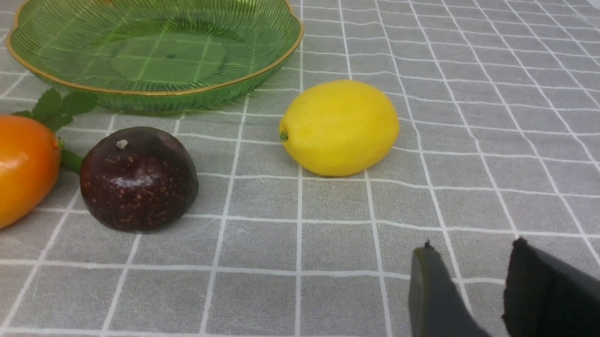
<question>how wide the lemon is?</question>
<answer>80 millimetres.</answer>
